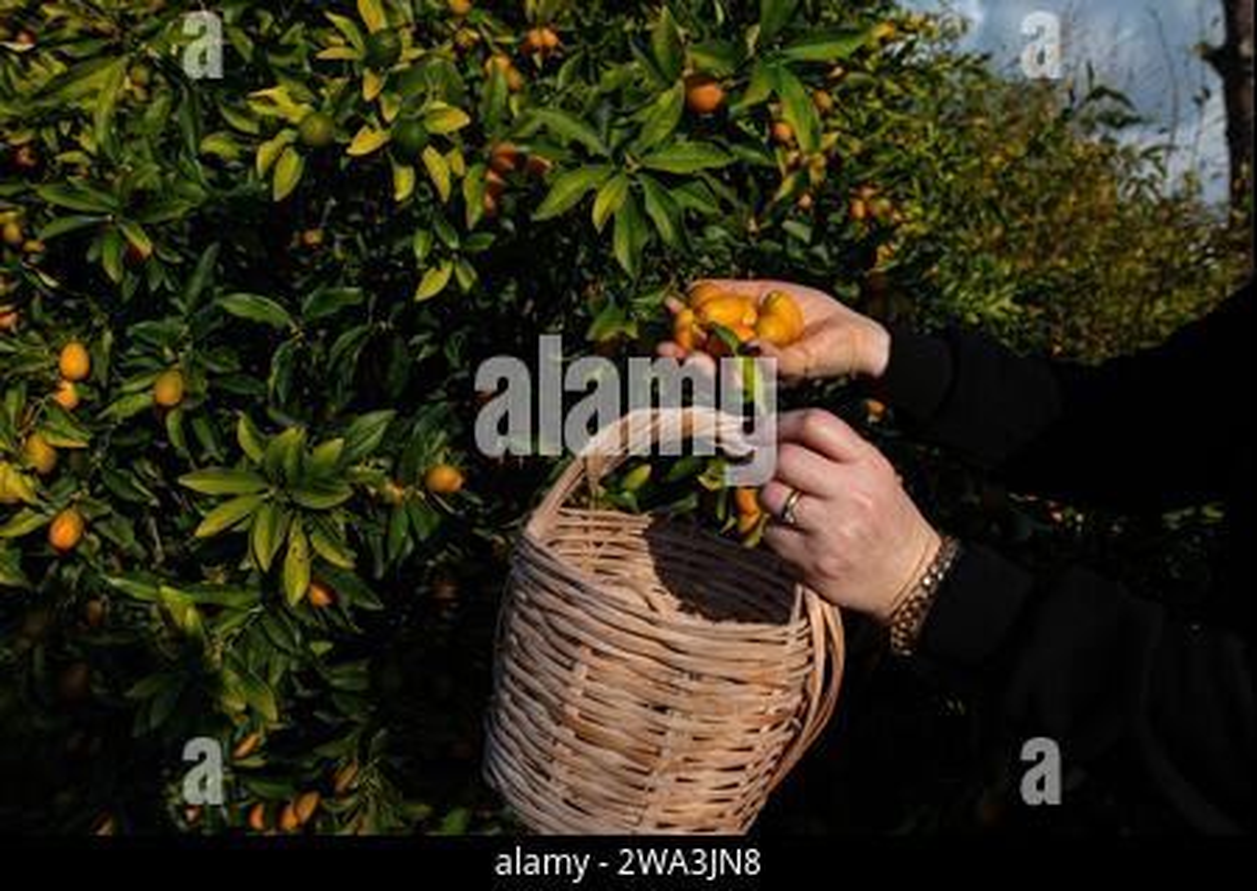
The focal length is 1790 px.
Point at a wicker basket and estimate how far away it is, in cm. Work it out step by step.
Pixel: (649, 660)
Endpoints: (649, 828), (655, 414)
Apparent size = √((655 - 649)² + (828 - 414)²) = 414 px
Real size ≈ 26.4 cm
Distance = focal length · real size / apparent size = 1790 · 26.4 / 414 = 114.1 cm
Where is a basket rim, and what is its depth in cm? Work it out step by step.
Pixel: (680, 613)
Endpoints: (520, 537), (825, 601)
Apparent size = √((825 - 520)² + (601 - 537)²) = 312 px
Real size ≈ 23.3 cm
Distance = focal length · real size / apparent size = 1790 · 23.3 / 312 = 133.7 cm
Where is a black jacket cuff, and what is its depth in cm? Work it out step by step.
Pixel: (976, 607)
Endpoints: (939, 657), (1006, 560)
Apparent size = √((1006 - 939)² + (657 - 560)²) = 118 px
Real size ≈ 6.7 cm
Distance = focal length · real size / apparent size = 1790 · 6.7 / 118 = 101.6 cm
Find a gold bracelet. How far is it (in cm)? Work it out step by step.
Pixel: (920, 599)
Endpoints: (892, 652), (953, 540)
Apparent size = √((953 - 892)² + (652 - 540)²) = 128 px
Real size ≈ 7.3 cm
Distance = focal length · real size / apparent size = 1790 · 7.3 / 128 = 102.1 cm
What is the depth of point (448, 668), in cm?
158.7
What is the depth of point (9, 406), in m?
1.358
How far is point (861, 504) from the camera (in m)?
1.002
